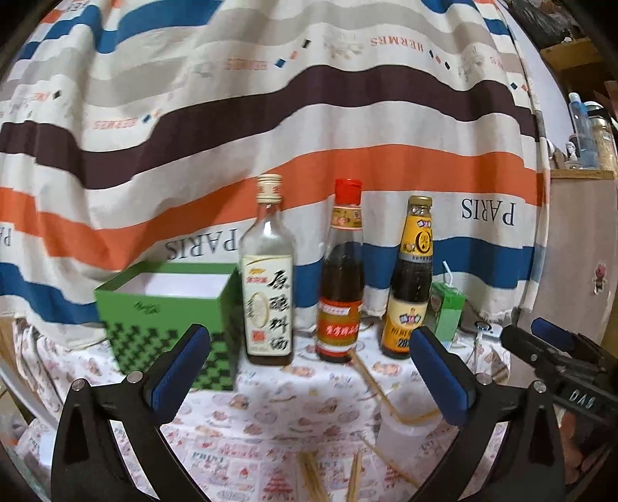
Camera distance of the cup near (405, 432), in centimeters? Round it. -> 24 cm.
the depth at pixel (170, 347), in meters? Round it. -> 0.23 m.
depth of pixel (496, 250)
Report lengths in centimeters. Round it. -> 27 cm.
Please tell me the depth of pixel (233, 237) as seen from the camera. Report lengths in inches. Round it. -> 14 in.
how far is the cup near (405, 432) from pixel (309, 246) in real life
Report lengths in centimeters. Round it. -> 29 cm.
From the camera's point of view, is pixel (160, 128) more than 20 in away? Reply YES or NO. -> NO.
